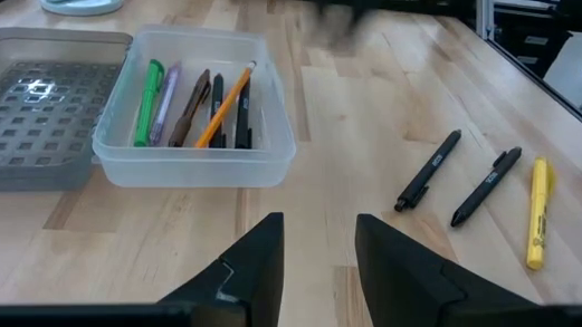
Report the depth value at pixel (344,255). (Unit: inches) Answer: 8.9
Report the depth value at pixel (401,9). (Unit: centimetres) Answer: 67.7
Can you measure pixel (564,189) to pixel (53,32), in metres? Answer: 0.506
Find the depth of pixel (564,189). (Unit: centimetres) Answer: 30.2
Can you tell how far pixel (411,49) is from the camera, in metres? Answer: 0.529
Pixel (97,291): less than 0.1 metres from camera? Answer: no
